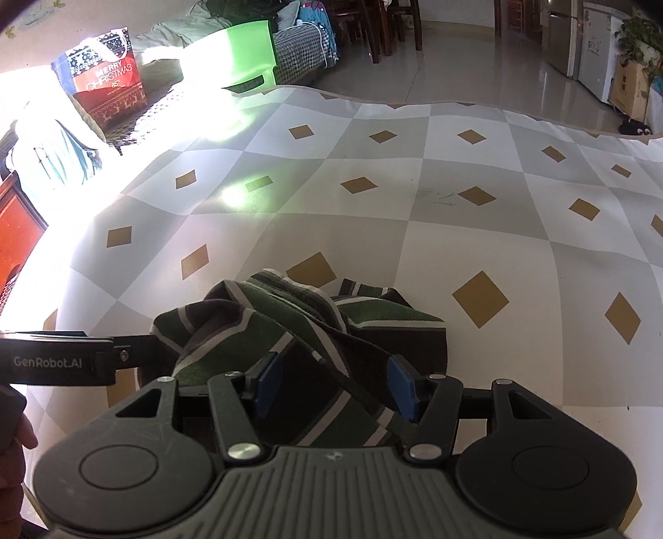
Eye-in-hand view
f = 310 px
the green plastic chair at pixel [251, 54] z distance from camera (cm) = 62.4
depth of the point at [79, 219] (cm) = 41.2
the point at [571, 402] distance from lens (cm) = 18.8
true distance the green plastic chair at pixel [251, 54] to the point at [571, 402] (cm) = 93.4
